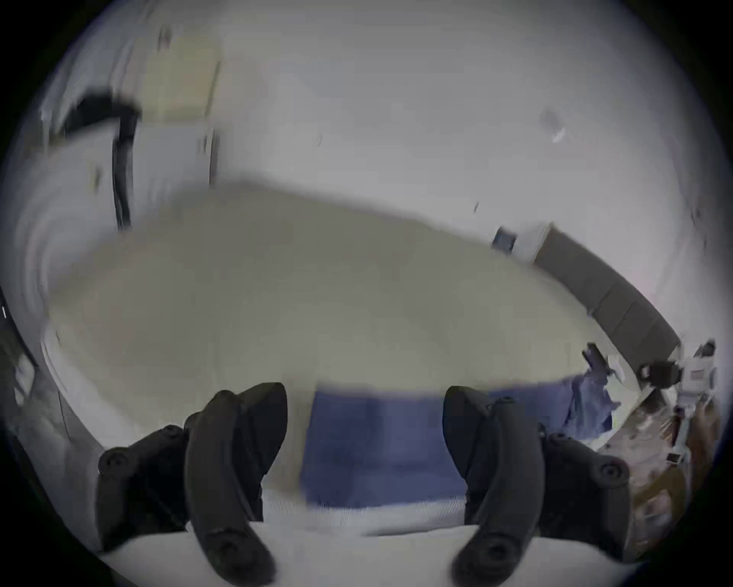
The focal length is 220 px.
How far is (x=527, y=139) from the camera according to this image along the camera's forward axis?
0.840m

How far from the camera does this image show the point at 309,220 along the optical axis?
71.2 centimetres

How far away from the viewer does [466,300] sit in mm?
537

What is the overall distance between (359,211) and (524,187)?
1.074 metres

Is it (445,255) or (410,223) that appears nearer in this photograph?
(445,255)

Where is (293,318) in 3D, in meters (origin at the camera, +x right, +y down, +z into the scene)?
(-0.119, 0.039, 0.338)

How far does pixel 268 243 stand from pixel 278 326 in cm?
28.0

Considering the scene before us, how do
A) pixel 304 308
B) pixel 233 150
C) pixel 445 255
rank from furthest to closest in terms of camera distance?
pixel 233 150, pixel 445 255, pixel 304 308

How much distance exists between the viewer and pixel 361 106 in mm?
829

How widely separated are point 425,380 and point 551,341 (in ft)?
1.694

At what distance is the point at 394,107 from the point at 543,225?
1244 mm

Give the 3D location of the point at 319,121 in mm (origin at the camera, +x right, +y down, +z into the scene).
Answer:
(-245, -899, 876)

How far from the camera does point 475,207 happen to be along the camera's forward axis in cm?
113.2

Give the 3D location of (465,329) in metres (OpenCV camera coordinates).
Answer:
(0.214, 0.076, 0.434)

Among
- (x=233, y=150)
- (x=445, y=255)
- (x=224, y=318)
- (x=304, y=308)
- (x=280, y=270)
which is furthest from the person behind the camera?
(x=233, y=150)

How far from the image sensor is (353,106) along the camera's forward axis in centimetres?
83.2

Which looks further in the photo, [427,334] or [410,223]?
[410,223]

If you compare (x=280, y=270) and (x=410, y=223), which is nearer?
(x=280, y=270)

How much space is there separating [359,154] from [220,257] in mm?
919

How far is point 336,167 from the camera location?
102.6 cm

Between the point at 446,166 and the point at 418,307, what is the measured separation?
975 mm

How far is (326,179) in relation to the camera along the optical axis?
106.2cm

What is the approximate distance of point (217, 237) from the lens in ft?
1.536
